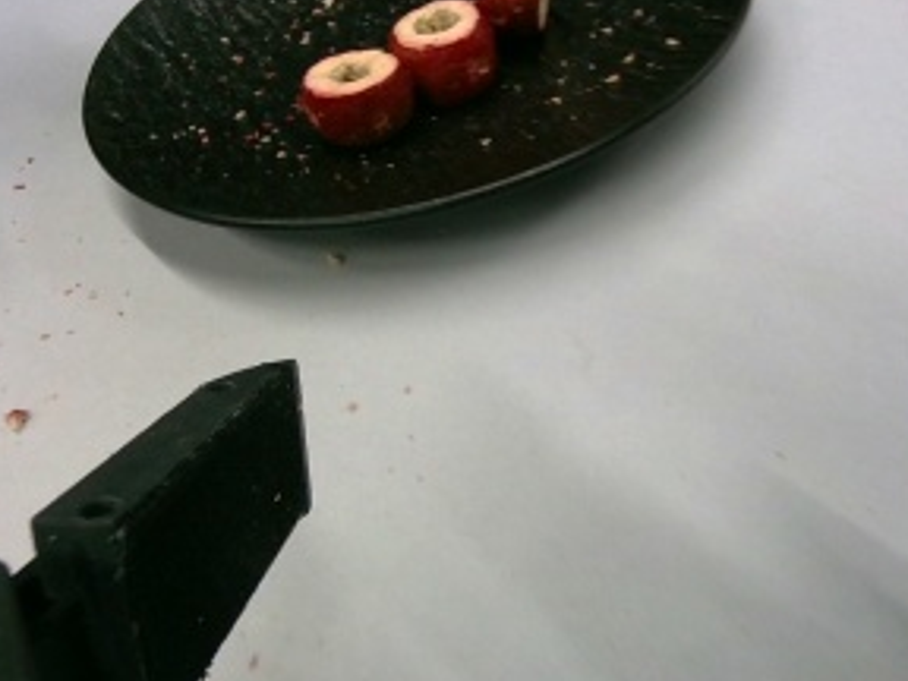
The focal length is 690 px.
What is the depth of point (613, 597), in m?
0.12
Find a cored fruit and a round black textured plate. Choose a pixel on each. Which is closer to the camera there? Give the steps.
Cored fruit: pixel (357, 93), depth ≈ 17.4 cm
Round black textured plate: pixel (200, 137), depth ≈ 19.6 cm
Compare the depths: 17.4 < 19.6
Answer: cored fruit
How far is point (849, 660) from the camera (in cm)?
10.9
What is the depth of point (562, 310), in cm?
16.0
